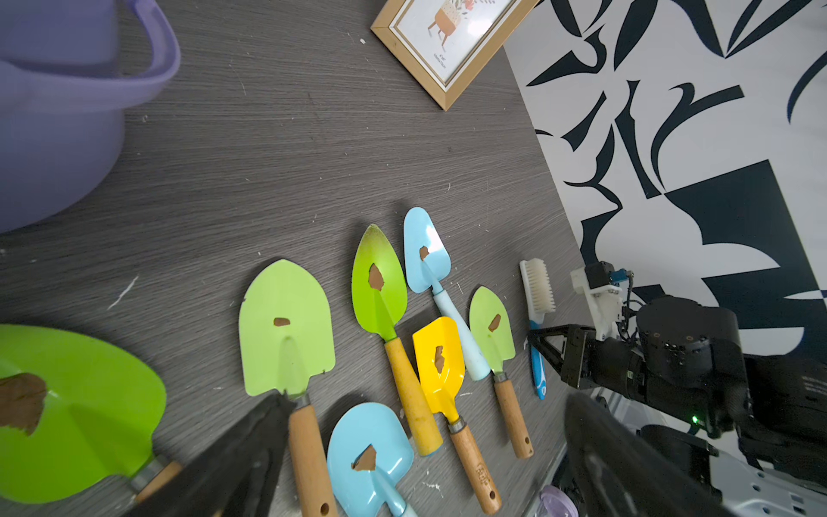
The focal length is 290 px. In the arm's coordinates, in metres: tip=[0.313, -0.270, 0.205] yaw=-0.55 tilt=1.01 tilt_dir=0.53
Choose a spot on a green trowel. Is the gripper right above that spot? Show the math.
Green trowel: pixel (82, 397)
Where the gripper would land: (283, 388)
Offset right in the image ~ -0.108 m
Offset up in the image ~ 0.001 m
Image right, in the arm's axes = (cos(yaw), sin(yaw)) = (cos(-0.55), sin(-0.55)) = (0.853, -0.523)
Image up, in the arm's axes = (-sin(yaw), cos(yaw)) = (0.523, 0.853)
Move = offset right * image right + offset up * image up = -0.108 * (0.853, -0.523) + 0.001 * (0.523, 0.853) = (-0.092, 0.057) m
Target = tip + move = (0.313, -0.270) + (-0.092, 0.057) = (0.221, -0.213) m
Distance to move = sqrt((-0.092)**2 + 0.057**2) = 0.108 m
Lined up (within 0.02 m)? 0.108 >= 0.02, so no
